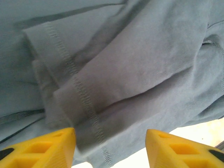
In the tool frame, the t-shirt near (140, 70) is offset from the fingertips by 2.4 centimeters to the right, 3.3 centimeters up and 3.9 centimeters forward.
